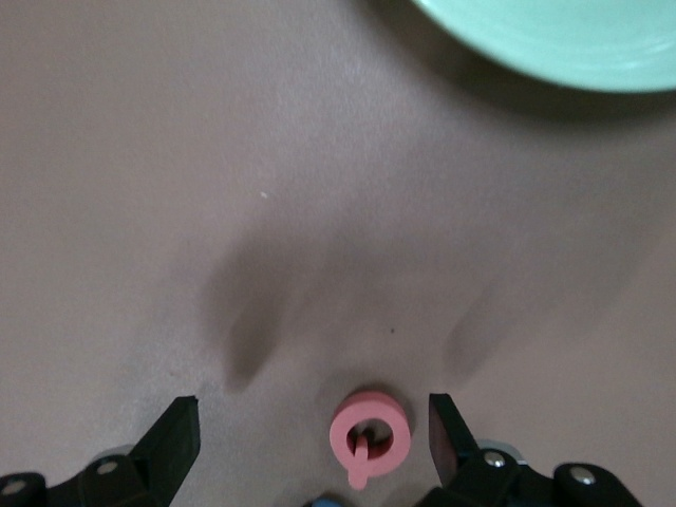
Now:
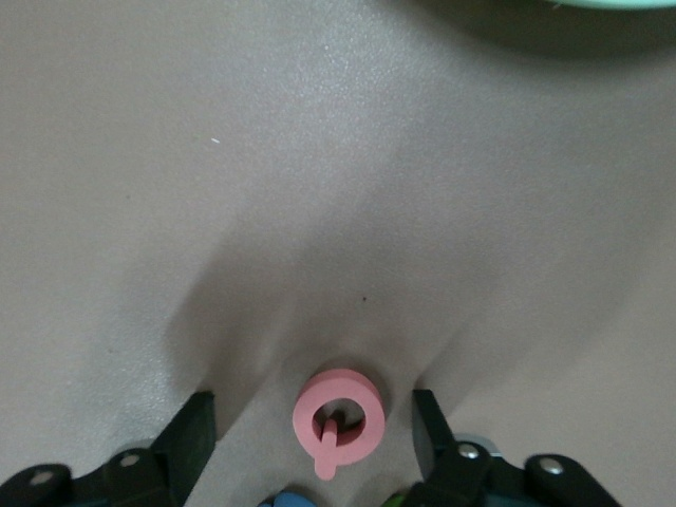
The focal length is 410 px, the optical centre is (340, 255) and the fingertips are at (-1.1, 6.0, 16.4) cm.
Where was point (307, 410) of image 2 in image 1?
[342, 428]
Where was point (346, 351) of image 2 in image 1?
[376, 375]
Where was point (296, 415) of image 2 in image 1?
[332, 432]
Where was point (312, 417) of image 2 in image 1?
[346, 434]
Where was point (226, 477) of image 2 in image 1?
[269, 485]
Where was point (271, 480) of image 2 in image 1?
[309, 488]
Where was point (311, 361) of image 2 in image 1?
[344, 383]
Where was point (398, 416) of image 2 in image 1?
[422, 433]
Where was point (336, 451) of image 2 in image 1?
[367, 464]
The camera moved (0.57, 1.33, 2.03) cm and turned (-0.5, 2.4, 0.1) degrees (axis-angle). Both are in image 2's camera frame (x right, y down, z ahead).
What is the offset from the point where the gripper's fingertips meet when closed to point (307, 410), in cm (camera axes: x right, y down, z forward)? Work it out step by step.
Same point in image 1: (342, 428)
Lens distortion: small
Without the rotation = (342, 428) rotated by (0.5, -2.4, -0.1) degrees = (325, 424)
Disparity in x = 325 - 307 = 18 px
Pixels from centre = 325 - 340 = -15 px
Depth = (focal length × move right - pixels from centre × move ahead) / disparity = (410 × 0.57 - (-15) × 2.03) / 18 = (233.7 - (-30.45)) / 18 = 264.15 / 18 = 14.7 cm
Right of the camera = (x - centre x) × depth / focal length = (307 - 340) × 14.7 / 410 = -1.2 cm
Down from the camera = (y - centre y) × depth / focal length = (410 - 255) × 14.7 / 410 = 5.6 cm
Offset = (right, down, depth) - fingertips = (-1.2, 5.6, 14.7) - (-1.1, 6.0, 16.4) = (-0.1, -0.4, -1.7) cm
Between the fingers? yes
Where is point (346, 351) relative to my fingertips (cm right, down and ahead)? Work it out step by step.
Same point in image 1: (376, 375)
Lens distortion: small
Without the rotation = (376, 375) rotated by (0.5, -2.4, -0.1) degrees = (359, 371)
Disparity in y = 371 - 351 = 20 px
Pixels from centre = 371 - 255 = 116 px
Depth = (focal length × move down - pixels from centre × move ahead) / disparity = (410 × 1.33 - 116 × 2.03) / 20 = (545.3 - 235.48) / 20 = 309.82 / 20 = 15.5 cm
Right of the camera = (x - centre x) × depth / focal length = (346 - 340) × 15.5 / 410 = 0.2 cm
Down from the camera = (y - centre y) × depth / focal length = (351 - 255) × 15.5 / 410 = 3.6 cm
Offset = (right, down, depth) - fingertips = (0.2, 3.6, 15.5) - (-1.1, 6.0, 16.4) = (1.3, -2.4, -0.9) cm
Between the fingers? no
